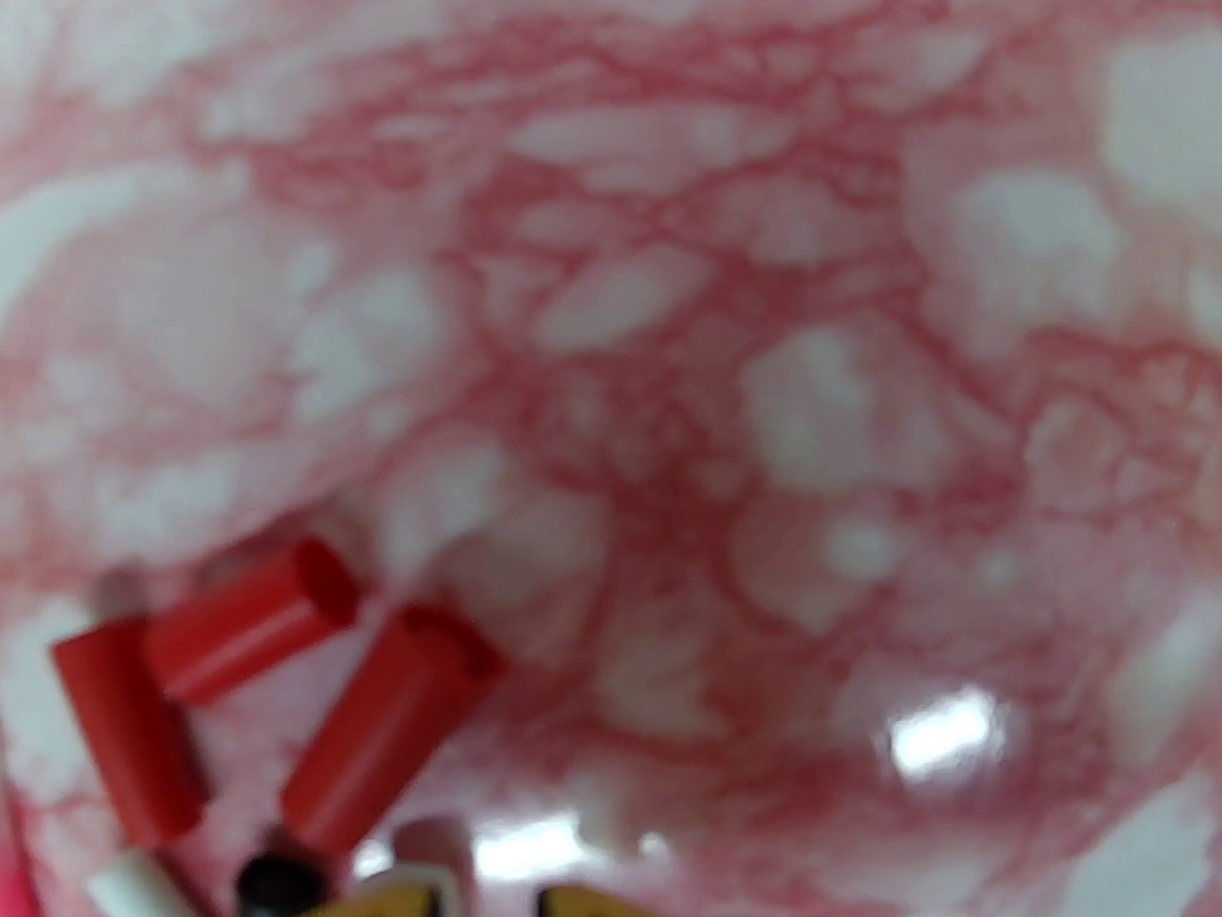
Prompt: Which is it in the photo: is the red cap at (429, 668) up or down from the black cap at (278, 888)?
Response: up

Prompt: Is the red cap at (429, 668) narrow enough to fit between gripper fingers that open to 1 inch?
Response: Yes

